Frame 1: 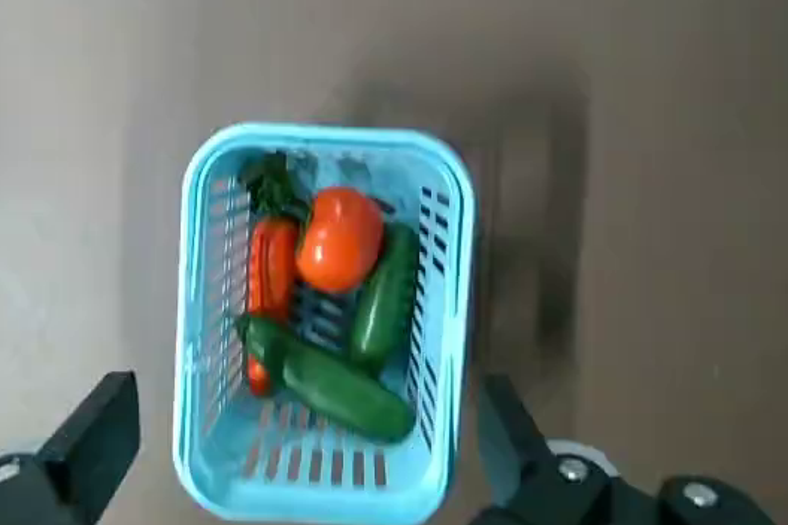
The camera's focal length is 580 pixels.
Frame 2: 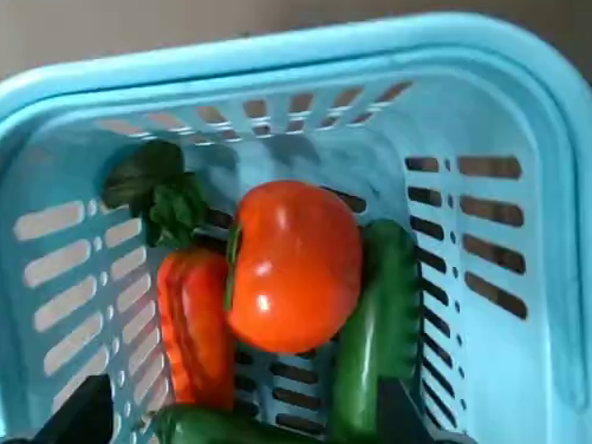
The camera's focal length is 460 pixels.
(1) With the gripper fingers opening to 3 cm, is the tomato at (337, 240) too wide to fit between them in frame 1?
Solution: yes
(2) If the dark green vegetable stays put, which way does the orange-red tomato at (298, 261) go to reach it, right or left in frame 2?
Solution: left
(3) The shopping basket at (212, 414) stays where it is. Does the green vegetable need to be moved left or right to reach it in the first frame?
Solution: left
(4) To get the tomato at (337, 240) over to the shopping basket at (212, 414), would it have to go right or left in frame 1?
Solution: left
